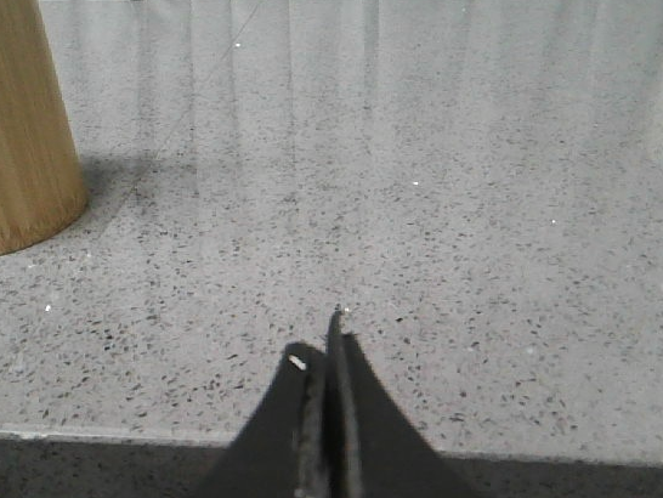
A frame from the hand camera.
Looking through the camera, point x=301, y=131 is about 37.4 centimetres away.
The photo places point x=30, y=193 at a depth of 25.6 centimetres.
Of point x=506, y=453 and point x=566, y=163, the shallower in depth is point x=506, y=453.
In this image, the depth of point x=164, y=218 is roughly 28.7 centimetres.
The real-world distance between point x=506, y=453 and point x=566, y=163 is approximately 20.3 centimetres.
From the viewpoint of this photo, point x=375, y=100 is 42.0 centimetres away.
The photo places point x=440, y=270 at a depth of 25.0 centimetres.
The straight-line distance between point x=164, y=218 and point x=30, y=193 is 5.9 centimetres.
